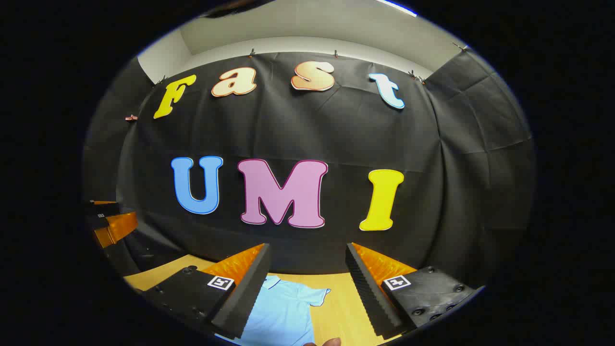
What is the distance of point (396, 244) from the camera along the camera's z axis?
2.058 ft

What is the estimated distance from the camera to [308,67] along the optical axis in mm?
632

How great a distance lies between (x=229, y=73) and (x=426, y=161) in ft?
3.960

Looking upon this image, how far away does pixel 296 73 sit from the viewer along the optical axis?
625 millimetres

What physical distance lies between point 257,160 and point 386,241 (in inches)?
28.58

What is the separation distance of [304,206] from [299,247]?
219 mm

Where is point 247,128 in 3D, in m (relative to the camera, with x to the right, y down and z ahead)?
(-0.261, -0.238, 0.594)

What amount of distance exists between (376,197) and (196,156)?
2.689 feet

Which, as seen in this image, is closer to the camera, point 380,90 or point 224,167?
point 224,167

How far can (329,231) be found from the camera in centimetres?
61.2

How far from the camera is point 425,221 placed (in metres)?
0.626

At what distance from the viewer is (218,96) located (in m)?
0.570

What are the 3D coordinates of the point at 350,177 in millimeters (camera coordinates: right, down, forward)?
(171, 3, 609)

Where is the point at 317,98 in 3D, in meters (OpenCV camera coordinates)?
(0.044, -0.403, 0.616)

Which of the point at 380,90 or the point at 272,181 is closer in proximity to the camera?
the point at 272,181

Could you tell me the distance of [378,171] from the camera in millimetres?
607

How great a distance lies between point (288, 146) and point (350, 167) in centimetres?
26.8

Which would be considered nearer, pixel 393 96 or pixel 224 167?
pixel 224 167

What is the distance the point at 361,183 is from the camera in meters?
0.612

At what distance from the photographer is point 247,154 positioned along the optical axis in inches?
23.24

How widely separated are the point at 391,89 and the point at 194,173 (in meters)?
1.161
